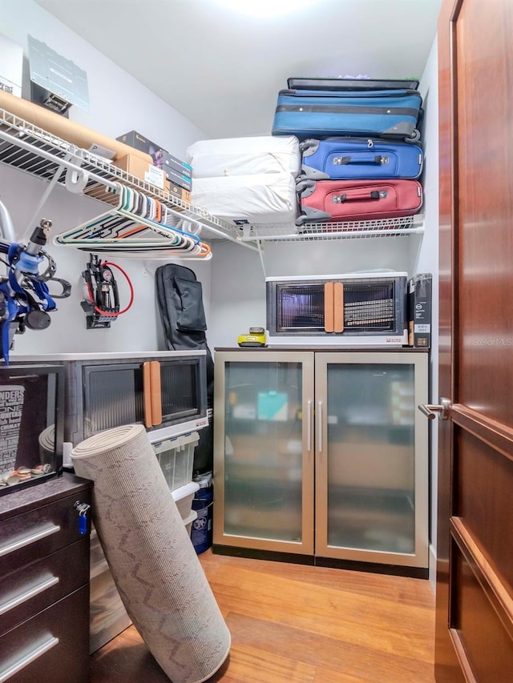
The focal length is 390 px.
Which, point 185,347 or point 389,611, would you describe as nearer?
point 389,611

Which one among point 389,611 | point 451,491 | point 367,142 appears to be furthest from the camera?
point 367,142

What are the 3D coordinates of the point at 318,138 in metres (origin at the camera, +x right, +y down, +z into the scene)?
(0.34, -1.11, 2.12)

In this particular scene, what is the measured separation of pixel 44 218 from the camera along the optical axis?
1.60 meters

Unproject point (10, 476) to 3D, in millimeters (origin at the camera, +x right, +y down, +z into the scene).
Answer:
(-737, 404, 1166)

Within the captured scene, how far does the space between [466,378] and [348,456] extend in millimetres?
1210

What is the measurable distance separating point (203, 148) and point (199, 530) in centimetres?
208

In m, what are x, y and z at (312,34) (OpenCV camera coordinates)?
(0.26, -1.42, 1.79)

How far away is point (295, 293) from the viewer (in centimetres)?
219

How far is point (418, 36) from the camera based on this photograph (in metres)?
1.80

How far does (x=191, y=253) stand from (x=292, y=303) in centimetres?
77

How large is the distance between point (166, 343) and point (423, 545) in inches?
67.0

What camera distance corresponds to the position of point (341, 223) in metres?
2.19

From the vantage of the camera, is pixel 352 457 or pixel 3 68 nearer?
pixel 3 68

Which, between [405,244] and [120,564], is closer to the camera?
[120,564]

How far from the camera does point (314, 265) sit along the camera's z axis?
8.38ft

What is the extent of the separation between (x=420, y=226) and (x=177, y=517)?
6.08 ft

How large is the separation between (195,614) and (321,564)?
96 centimetres

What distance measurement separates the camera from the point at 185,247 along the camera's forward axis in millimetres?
1522

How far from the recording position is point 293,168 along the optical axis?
2025mm

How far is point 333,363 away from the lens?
2.10 meters

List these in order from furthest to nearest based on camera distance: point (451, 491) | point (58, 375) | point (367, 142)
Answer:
point (367, 142), point (58, 375), point (451, 491)

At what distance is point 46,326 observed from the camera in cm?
122
